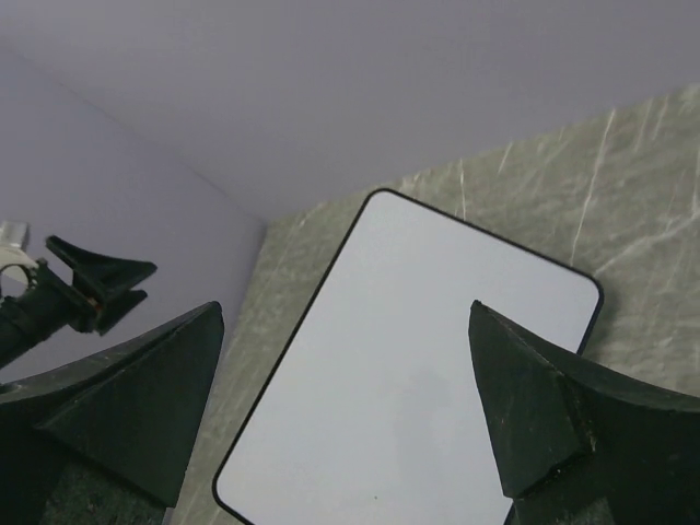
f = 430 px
From where this photo was taken, how far away is the whiteboard seen at [360, 416], in meters? Roughly is fine. Reply in plain English.
The distance from the camera to the whiteboard seen at [360, 416] is 0.49 m.
I'm wondering how far the whiteboard seen at [360, 416] is from pixel [529, 154]. Report lengths in meters. Roughly is fine. Reply in plain English.
Pixel [529, 154] and the whiteboard seen at [360, 416] are 0.47 m apart.
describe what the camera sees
A white rounded-corner board with a dark edge lies on a grey marbled surface beside plain pale walls, with dark gripper jaws in the foreground and another dark gripper-like device at the left.
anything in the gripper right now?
No, the foreground jaws are apart with nothing held between them.
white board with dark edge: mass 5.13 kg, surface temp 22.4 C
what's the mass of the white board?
The white board's mass is 5.13 kg.
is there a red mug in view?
No, there's no red mug in view.
